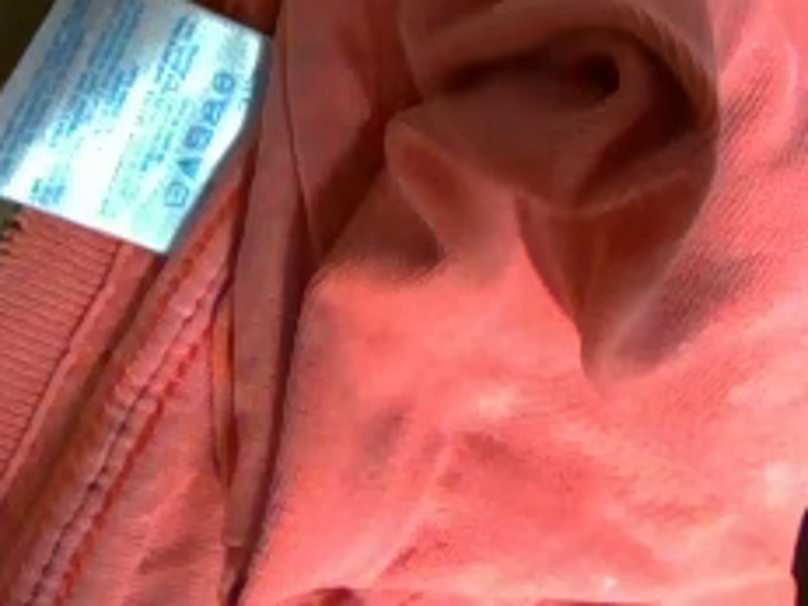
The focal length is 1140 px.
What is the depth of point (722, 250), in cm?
13.5
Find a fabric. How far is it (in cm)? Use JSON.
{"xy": [736, 204], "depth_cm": 13.5}
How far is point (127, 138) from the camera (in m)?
0.144
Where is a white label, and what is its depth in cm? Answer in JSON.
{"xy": [127, 99], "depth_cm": 14.4}
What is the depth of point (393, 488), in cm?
14.8
